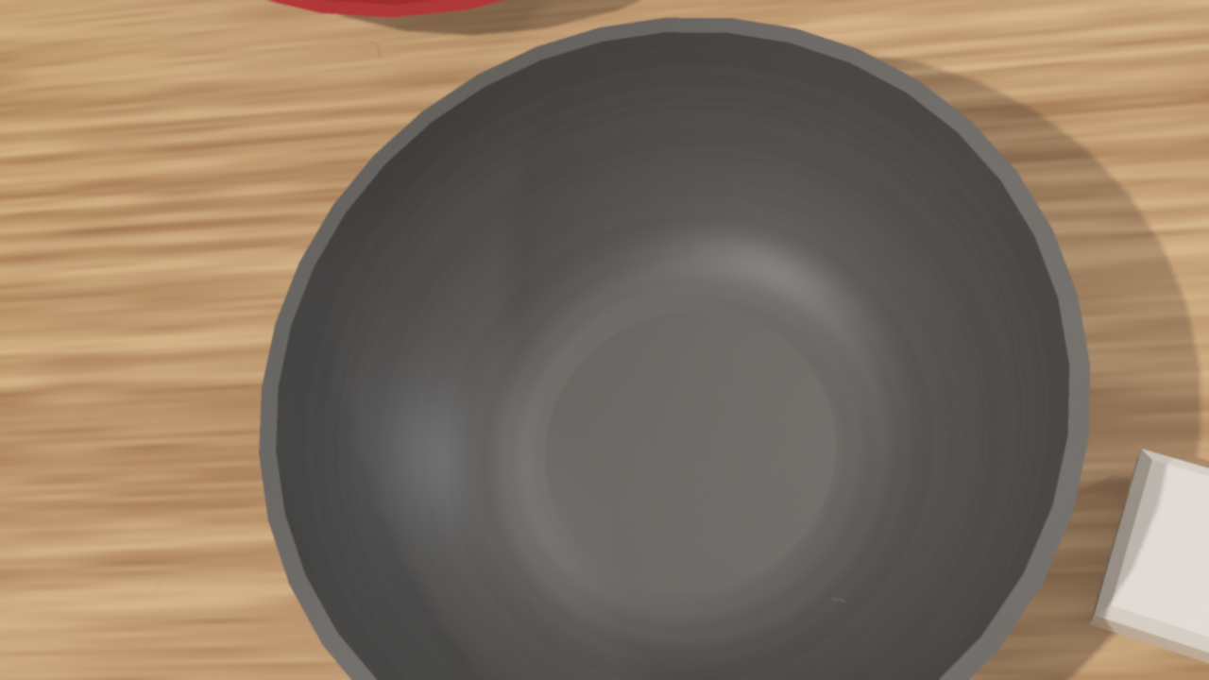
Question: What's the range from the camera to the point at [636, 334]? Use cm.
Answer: 29.2cm

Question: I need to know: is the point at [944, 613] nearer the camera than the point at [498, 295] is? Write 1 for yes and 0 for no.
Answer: 1

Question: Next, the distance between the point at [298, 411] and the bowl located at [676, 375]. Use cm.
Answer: 7.1cm

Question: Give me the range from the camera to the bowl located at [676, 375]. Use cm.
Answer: 28.7cm

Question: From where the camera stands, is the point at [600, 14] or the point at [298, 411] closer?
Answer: The point at [298, 411]

